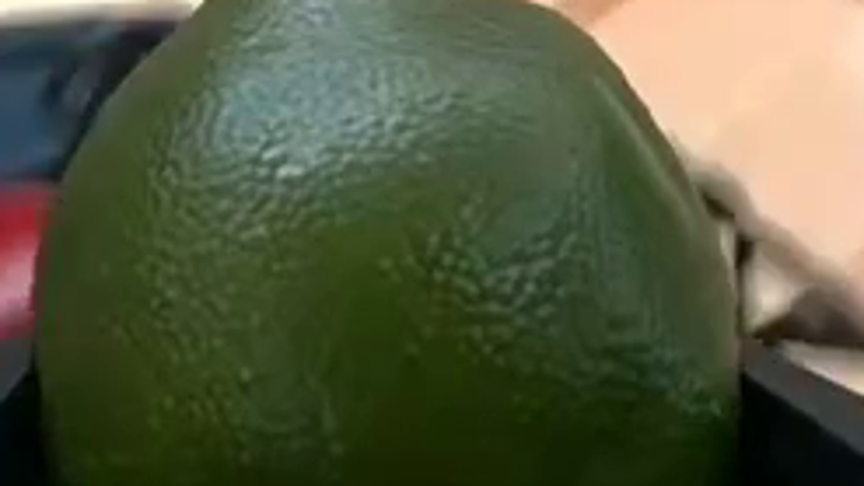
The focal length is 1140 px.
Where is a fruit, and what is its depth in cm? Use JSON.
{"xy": [393, 330], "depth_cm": 8.5}
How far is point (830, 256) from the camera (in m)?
0.293
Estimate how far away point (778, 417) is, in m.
0.090
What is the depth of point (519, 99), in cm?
9.4
